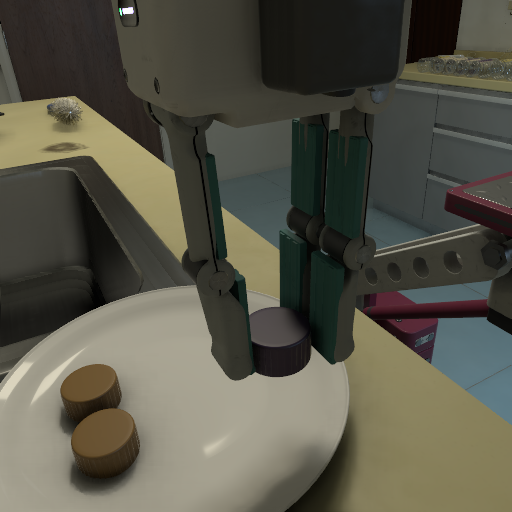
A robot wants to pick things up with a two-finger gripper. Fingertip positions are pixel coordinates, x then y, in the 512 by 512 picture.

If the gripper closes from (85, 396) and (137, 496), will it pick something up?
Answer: No

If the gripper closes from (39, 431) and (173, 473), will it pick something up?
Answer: Yes

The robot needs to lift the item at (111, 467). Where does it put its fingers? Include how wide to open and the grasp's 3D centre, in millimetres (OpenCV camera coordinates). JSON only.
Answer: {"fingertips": [[50, 467], [158, 429]], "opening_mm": 53, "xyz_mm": [-75, 97, 228]}

